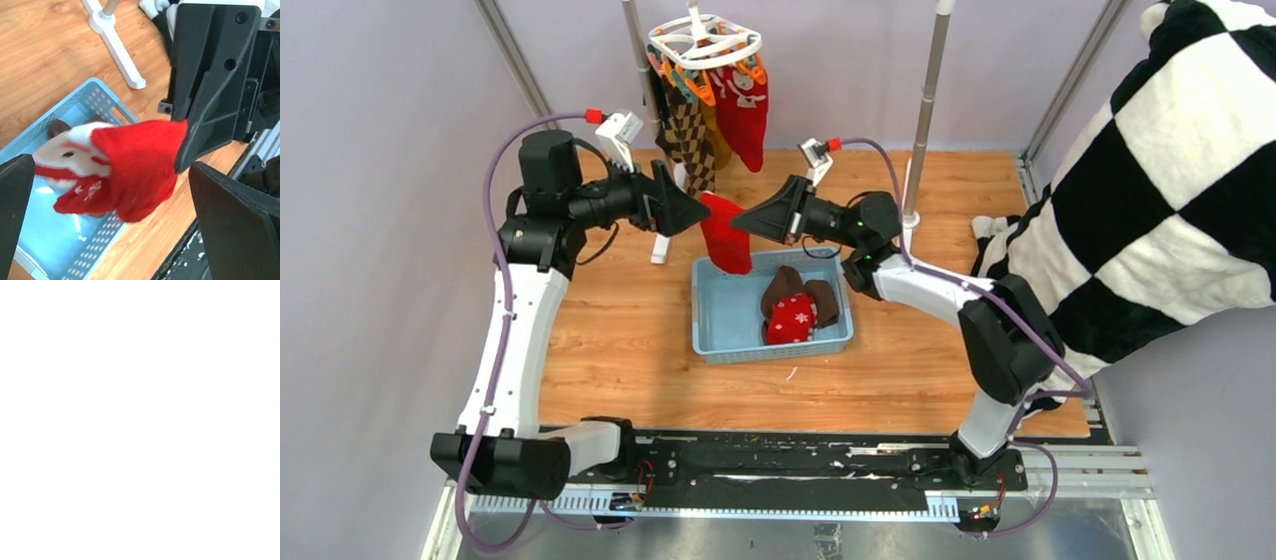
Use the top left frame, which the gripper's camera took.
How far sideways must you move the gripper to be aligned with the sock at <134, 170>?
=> right by 1.4cm
